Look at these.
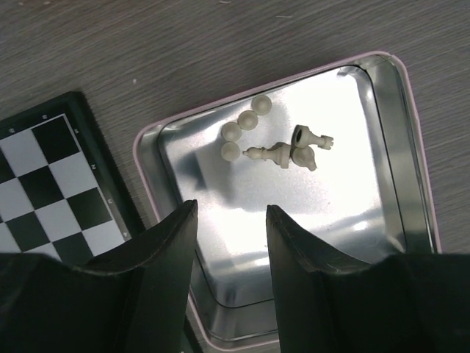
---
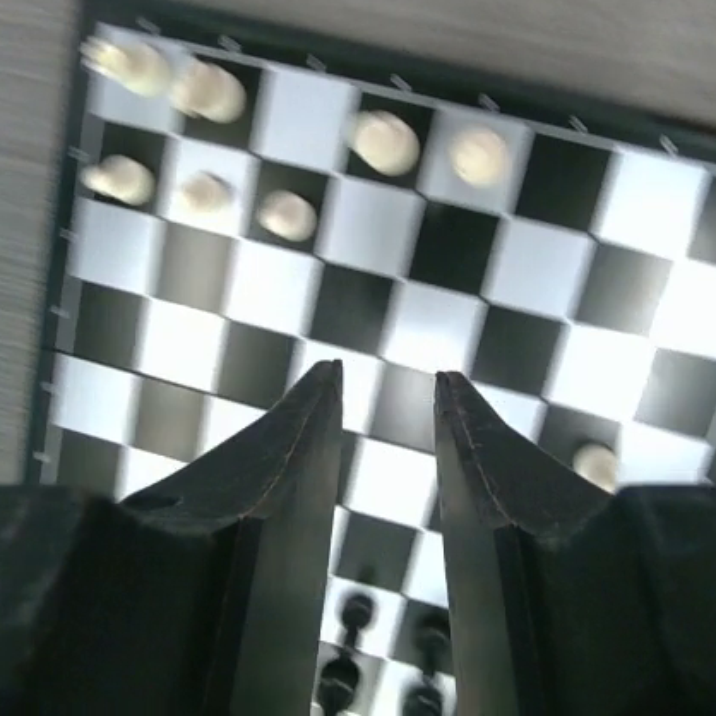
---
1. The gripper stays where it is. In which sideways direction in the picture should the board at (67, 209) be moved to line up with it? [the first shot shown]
right
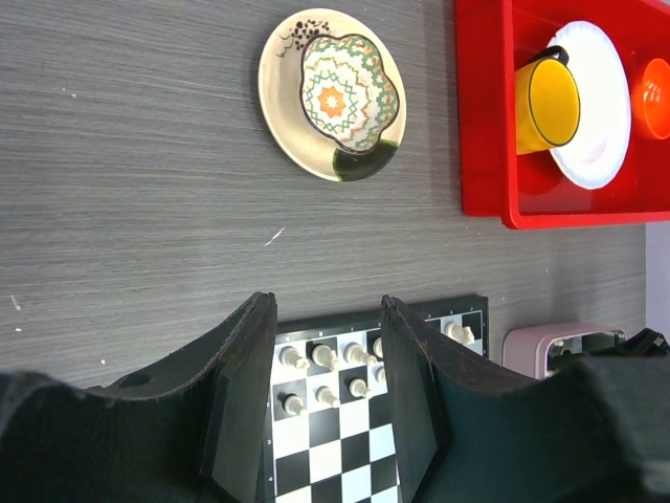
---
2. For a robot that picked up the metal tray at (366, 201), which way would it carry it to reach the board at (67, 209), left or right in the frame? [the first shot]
left
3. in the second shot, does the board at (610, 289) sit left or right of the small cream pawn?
right
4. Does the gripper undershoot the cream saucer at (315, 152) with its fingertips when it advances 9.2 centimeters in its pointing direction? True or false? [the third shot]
true
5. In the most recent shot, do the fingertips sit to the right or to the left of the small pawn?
left
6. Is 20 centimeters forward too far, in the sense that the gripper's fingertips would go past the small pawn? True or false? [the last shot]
true
